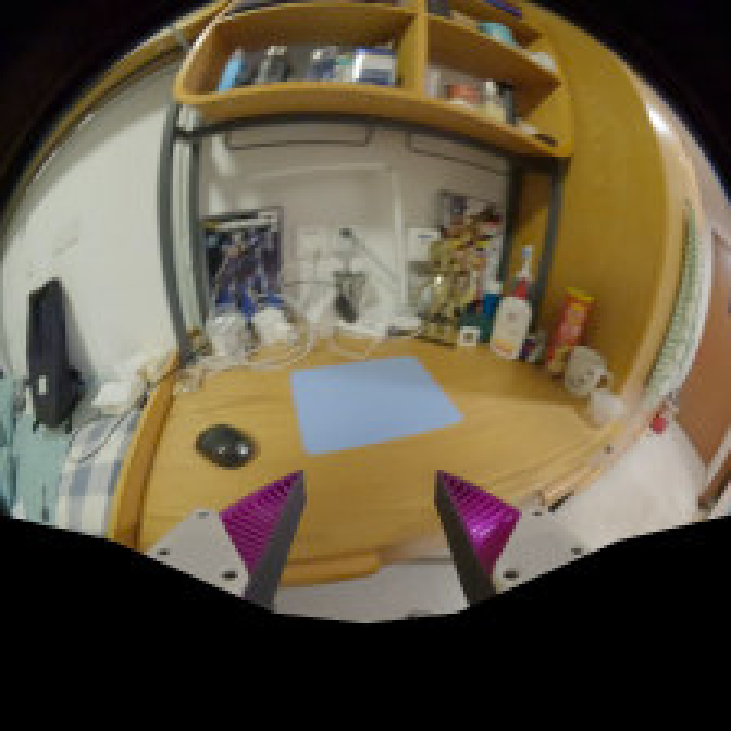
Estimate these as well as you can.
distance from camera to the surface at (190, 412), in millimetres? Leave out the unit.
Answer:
442
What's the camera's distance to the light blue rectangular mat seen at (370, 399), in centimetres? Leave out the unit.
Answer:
50.1
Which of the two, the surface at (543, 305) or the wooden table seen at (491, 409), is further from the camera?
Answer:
surface at (543, 305)
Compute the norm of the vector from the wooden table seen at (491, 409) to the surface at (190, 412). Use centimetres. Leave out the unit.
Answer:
55.1
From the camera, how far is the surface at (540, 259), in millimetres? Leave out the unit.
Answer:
647
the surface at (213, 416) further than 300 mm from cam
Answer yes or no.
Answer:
Yes.
